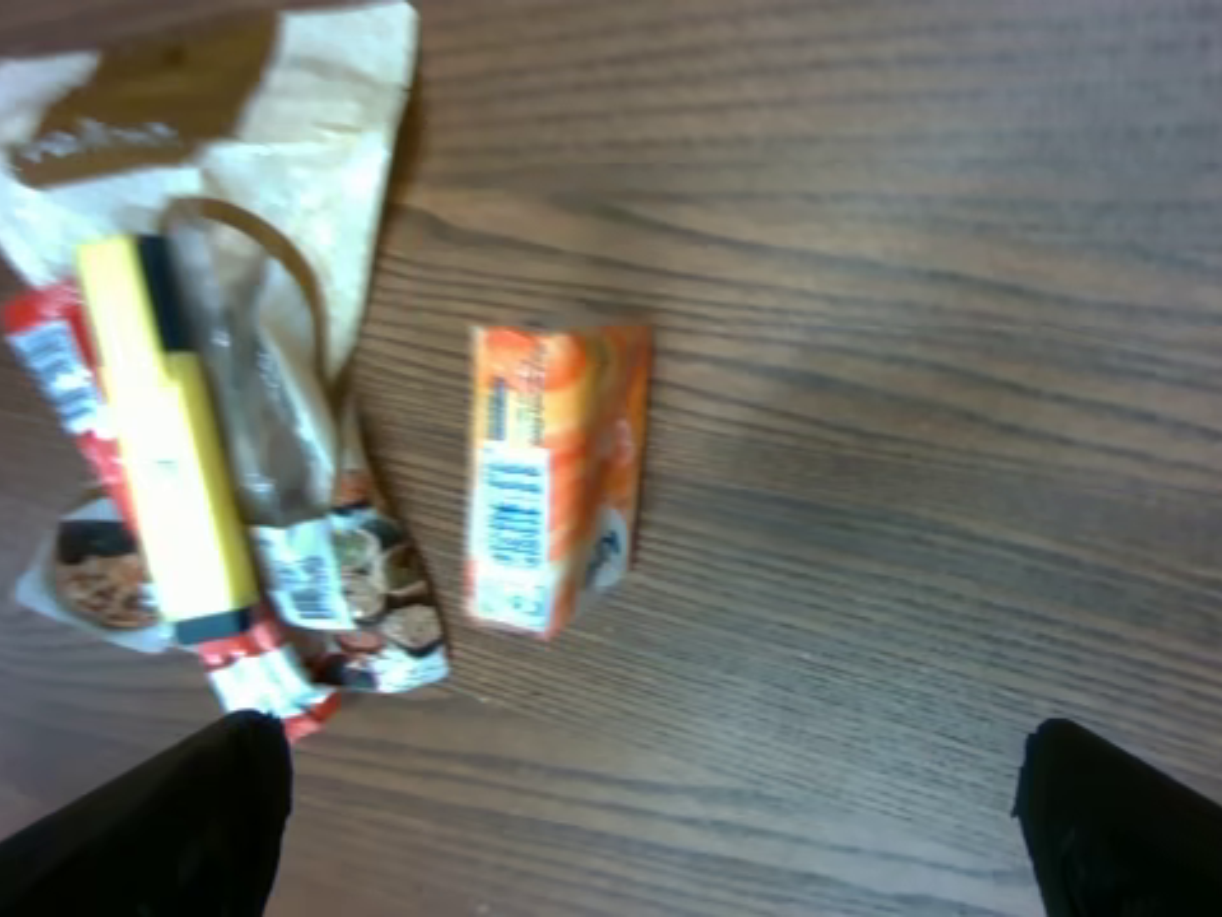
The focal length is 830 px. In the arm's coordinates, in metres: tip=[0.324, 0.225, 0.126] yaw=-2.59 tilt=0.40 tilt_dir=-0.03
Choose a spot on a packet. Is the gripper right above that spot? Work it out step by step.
Packet: at (561, 380)
Going straight down, the gripper lands at: (830, 486)
Error right in the image ≈ -0.053 m
Error up in the image ≈ 0.032 m
Image right, in the arm's axes = (cos(yaw), sin(yaw)) = (cos(-2.59), sin(-2.59)) = (-0.852, -0.524)
Image up, in the arm's axes = (-sin(yaw), cos(yaw)) = (0.524, -0.852)
Move = error right · image right + error up · image up = -0.053 · (-0.852, -0.524) + 0.032 · (0.524, -0.852) = (0.062, 0.001) m
New position = tip + move = (0.324, 0.225) + (0.062, 0.001) = (0.386, 0.226) m
Distance to move = √(0.062² + 0.001²) = 0.062 m
Lined up (within 0.02 m)? 0.062 ≥ 0.02, so no
